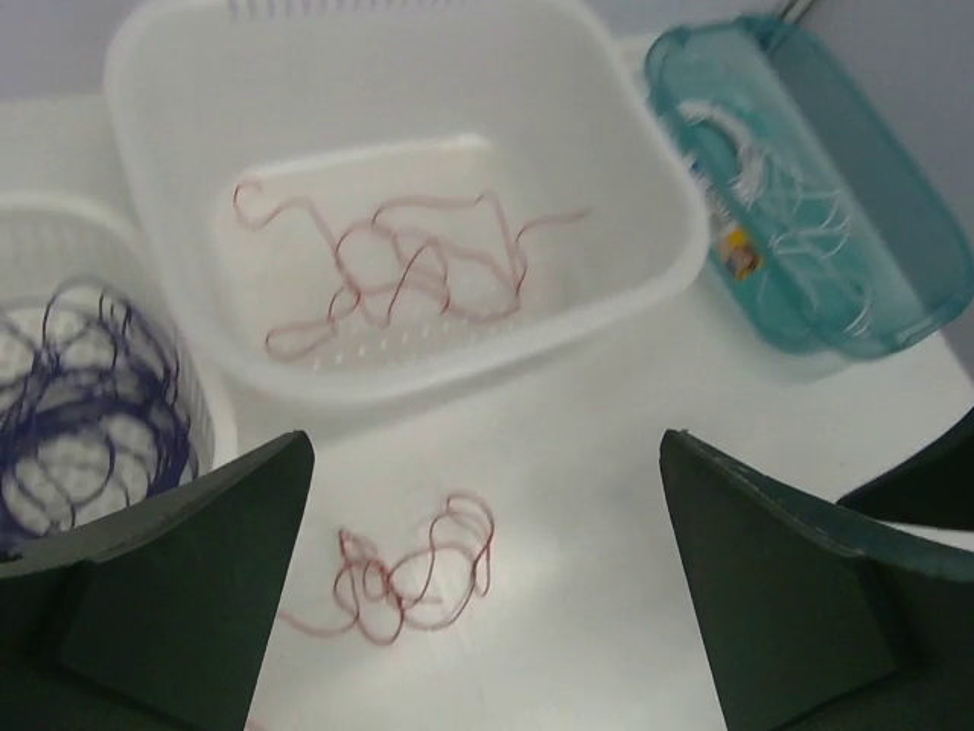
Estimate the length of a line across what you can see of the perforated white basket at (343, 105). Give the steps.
True size ≈ 34.9 cm
Edge pixels: (136, 202), (702, 202)
Apparent size = 702 - 136 = 566 px
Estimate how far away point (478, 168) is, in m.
0.55
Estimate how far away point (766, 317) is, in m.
0.55
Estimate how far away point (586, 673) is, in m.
0.42
